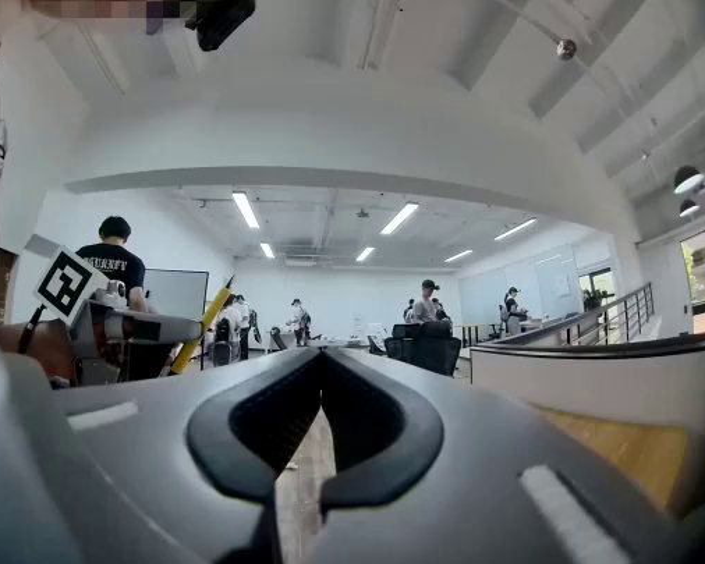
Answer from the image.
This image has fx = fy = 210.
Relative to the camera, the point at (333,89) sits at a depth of 1.3 m.
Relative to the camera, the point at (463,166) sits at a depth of 1.5 m.
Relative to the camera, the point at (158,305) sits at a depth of 2.0 m.
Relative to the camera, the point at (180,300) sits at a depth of 2.1 m.
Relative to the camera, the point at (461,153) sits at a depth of 1.5 m.
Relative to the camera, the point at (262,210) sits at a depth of 4.3 m.
